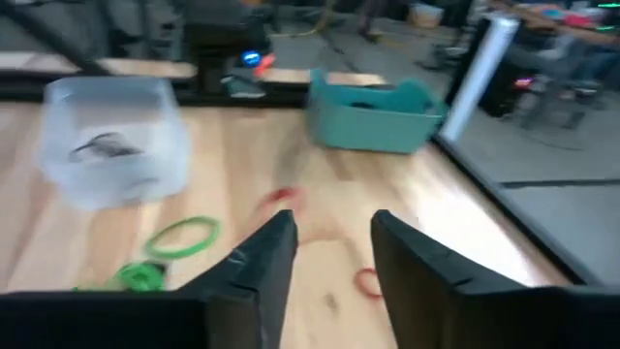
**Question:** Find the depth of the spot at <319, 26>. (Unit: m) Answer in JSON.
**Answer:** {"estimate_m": 4.119}

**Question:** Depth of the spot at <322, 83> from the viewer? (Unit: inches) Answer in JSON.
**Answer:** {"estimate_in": 19.9}

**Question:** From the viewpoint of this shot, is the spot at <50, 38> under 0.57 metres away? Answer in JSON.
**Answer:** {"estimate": true}

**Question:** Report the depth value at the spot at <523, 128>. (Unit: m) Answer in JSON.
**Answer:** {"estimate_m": 2.764}

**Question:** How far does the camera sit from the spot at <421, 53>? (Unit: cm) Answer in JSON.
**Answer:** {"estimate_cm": 407.6}

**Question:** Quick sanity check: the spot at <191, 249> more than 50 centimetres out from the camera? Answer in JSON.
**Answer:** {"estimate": false}

